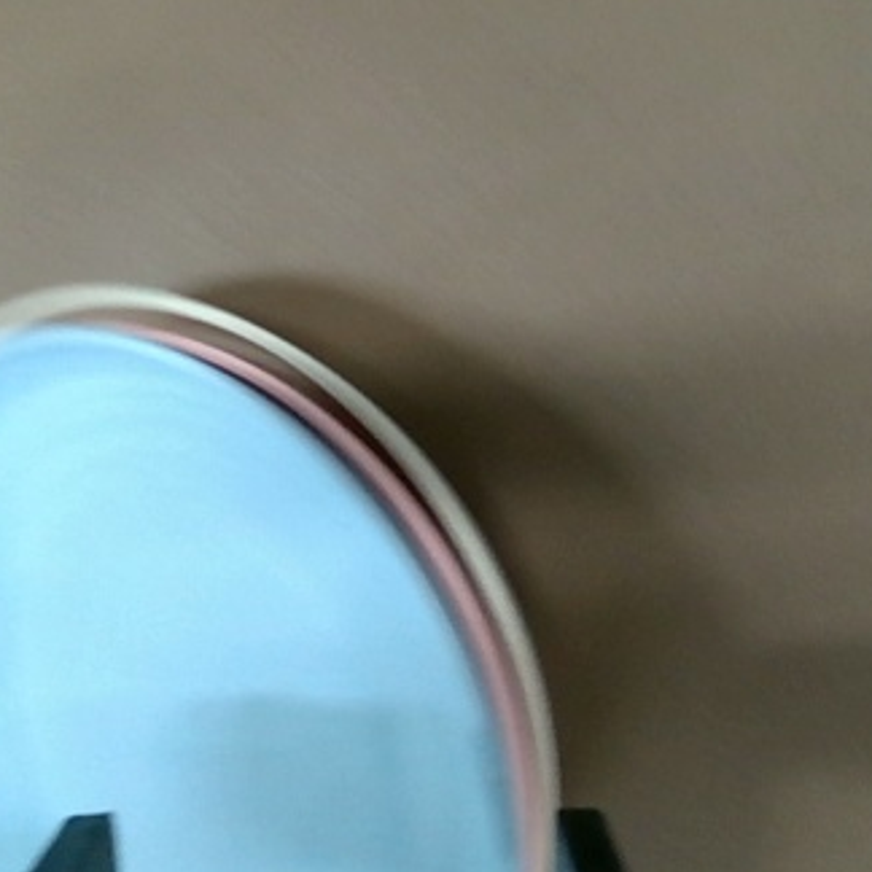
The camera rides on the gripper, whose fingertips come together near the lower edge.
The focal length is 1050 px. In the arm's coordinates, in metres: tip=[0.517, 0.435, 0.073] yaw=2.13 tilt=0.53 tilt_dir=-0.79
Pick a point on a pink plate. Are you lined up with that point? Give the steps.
Pink plate: pixel (512, 706)
Going straight down, the gripper lands at: (456, 739)
Offset right in the picture ~ 0.013 m
Offset up in the picture ~ 0.012 m
Picture right, in the arm's axes = (cos(yaw), sin(yaw)) = (cos(2.13), sin(2.13)) = (-0.531, 0.848)
Picture up, in the arm's axes = (-sin(yaw), cos(yaw)) = (-0.848, -0.531)
Move = offset right * picture right + offset up * picture up = 0.013 * (-0.531, 0.848) + 0.012 * (-0.848, -0.531) = (-0.017, 0.005) m
Target = tip + move = (0.517, 0.435) + (-0.017, 0.005) = (0.500, 0.440) m
Length of the move = sqrt((-0.017)**2 + 0.005**2) = 0.018 m
Lined up (within 0.02 m)? 0.018 < 0.02, so yes
